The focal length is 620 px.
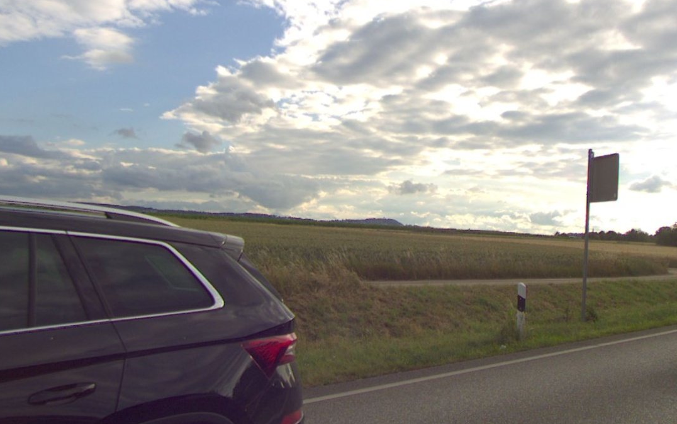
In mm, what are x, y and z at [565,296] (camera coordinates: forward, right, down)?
(17539, 6372, 2293)

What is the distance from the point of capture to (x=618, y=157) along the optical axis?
1378 cm

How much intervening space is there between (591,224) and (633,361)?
6302mm

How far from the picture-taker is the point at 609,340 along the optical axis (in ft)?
33.8

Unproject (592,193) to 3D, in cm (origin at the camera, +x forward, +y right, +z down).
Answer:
(1432, 577, -39)

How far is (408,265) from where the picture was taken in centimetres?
2030

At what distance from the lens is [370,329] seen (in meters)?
11.2

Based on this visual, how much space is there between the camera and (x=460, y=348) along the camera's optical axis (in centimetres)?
914

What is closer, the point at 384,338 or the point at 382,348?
the point at 382,348

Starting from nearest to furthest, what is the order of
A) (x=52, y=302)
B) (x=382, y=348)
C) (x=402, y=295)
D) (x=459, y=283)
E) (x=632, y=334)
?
1. (x=52, y=302)
2. (x=382, y=348)
3. (x=632, y=334)
4. (x=402, y=295)
5. (x=459, y=283)

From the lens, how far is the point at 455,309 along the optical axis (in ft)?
46.5

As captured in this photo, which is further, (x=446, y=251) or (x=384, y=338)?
(x=446, y=251)

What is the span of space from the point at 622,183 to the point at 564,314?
3.12m

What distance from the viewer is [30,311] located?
88.3 inches

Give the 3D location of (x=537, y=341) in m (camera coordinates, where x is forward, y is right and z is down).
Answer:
(9.93, 3.17, 1.99)

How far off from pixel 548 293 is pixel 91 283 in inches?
655

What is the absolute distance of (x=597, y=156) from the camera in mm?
14381

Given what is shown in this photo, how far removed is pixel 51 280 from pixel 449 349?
7.44m

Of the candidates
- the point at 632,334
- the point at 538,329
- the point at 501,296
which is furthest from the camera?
the point at 501,296

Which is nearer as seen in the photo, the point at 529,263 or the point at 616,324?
the point at 616,324

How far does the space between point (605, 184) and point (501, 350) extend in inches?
259

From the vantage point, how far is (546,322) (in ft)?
44.2

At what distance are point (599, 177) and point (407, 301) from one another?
5219mm
